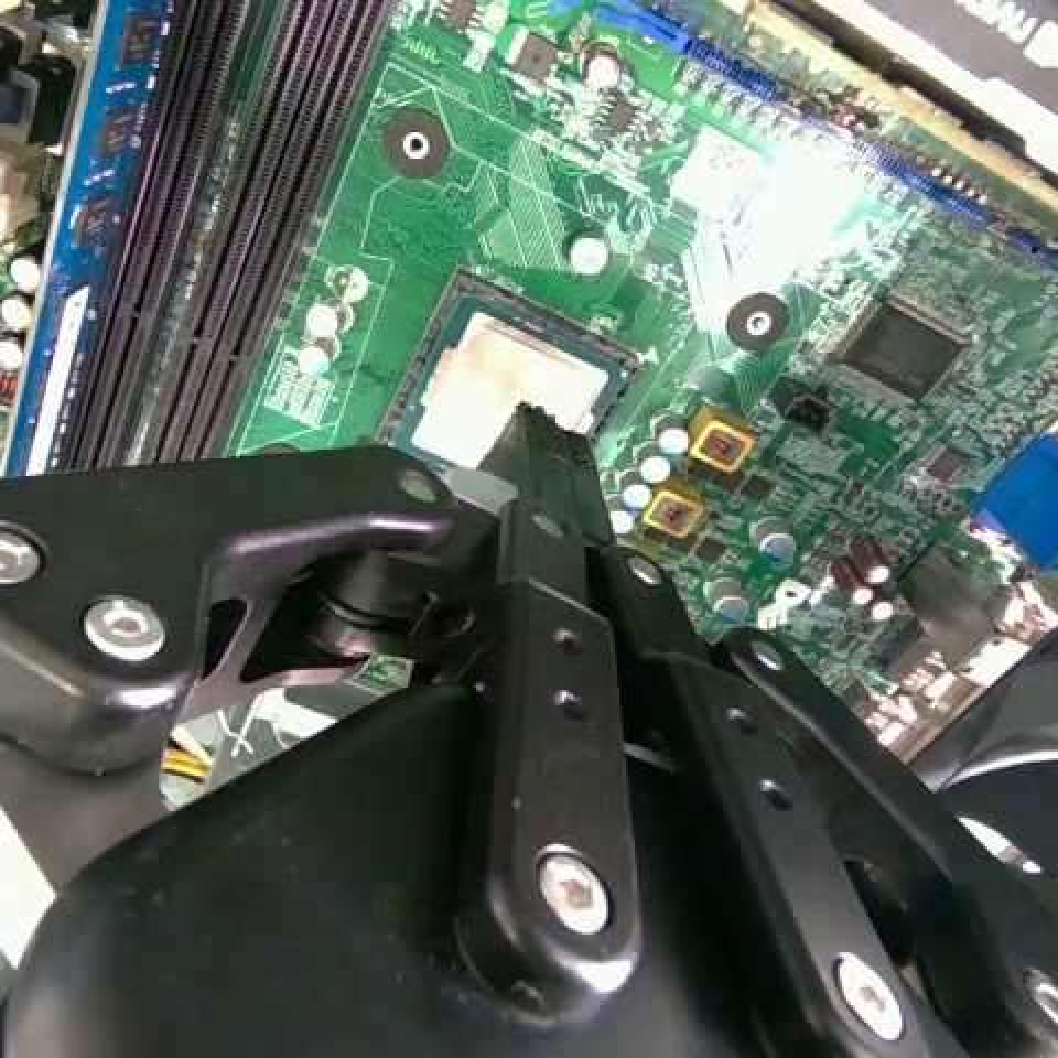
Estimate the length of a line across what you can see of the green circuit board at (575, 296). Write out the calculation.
Actual size ≈ 15.4 cm
Opposite edges: (328, 200), (1004, 463)
Size in the image = √((1004 - 328)² + (463 - 200)²) = 725 px
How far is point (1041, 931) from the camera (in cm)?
9.1
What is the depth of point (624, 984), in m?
0.07
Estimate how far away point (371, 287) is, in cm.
17.5
